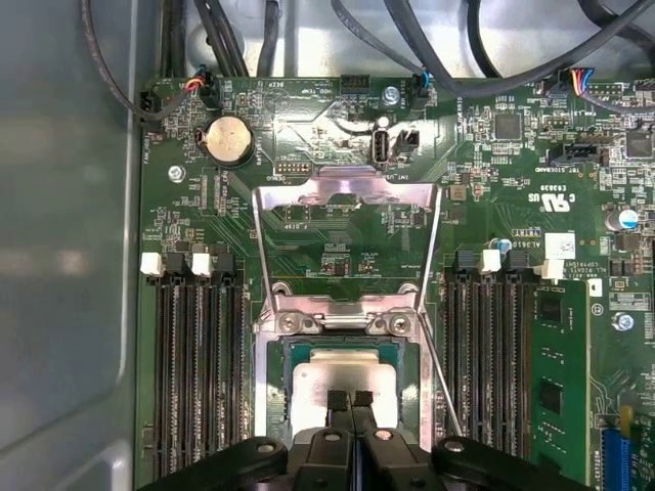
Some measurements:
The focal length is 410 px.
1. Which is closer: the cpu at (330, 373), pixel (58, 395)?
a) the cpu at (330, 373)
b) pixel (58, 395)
b) pixel (58, 395)
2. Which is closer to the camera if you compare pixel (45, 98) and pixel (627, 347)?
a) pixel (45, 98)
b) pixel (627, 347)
a) pixel (45, 98)
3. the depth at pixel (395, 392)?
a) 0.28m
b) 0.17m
b) 0.17m
